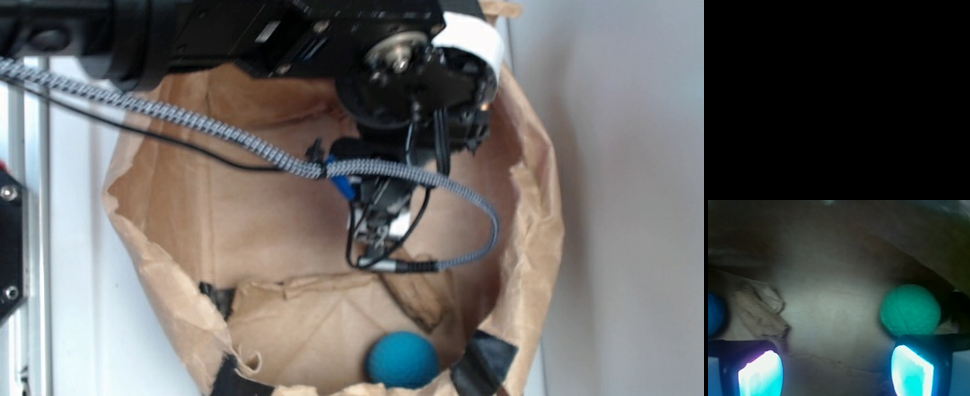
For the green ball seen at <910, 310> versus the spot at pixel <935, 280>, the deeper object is the spot at pixel <935, 280>.
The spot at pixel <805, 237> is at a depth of 10.9 cm.
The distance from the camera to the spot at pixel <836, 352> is 12.5 cm.
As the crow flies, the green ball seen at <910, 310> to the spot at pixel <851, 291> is 5.3 cm.
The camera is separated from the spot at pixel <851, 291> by 13.2 cm.
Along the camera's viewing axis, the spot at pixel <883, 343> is 12.7 cm out.
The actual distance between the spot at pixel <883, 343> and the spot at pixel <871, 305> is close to 3.4 cm.
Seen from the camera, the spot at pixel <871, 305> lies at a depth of 13.2 cm.
